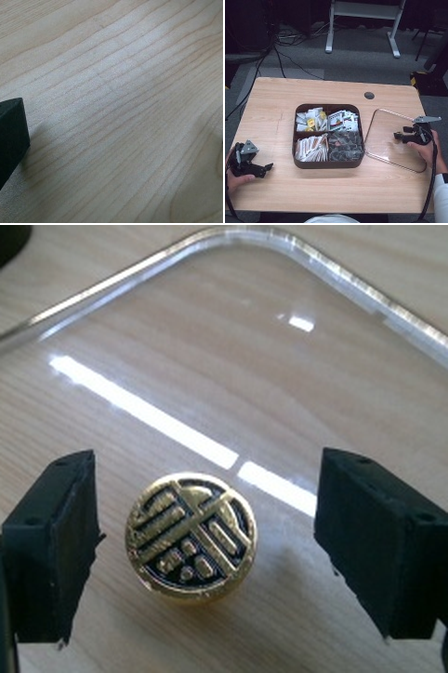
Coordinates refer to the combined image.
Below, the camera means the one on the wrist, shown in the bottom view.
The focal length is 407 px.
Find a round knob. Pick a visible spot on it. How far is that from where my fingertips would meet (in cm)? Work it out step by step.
Where the fingertips would meet: pixel (204, 472), depth ≈ 11.2 cm
Round knob: pixel (191, 535), depth ≈ 10.4 cm
Ahead = object depth - fingertip depth = 10.4 - 11.2 = -0.8 cm
Right of the fingertips ≈ -0.4 cm
Down from the fingertips ≈ 1.6 cm
Straight-line distance = √(ahead² + right² + down²) = √((-0.8)² + (-0.4)² + 1.6²) = 1.8 cm
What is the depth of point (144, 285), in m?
0.192
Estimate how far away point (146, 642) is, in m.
0.116
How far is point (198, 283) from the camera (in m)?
0.190
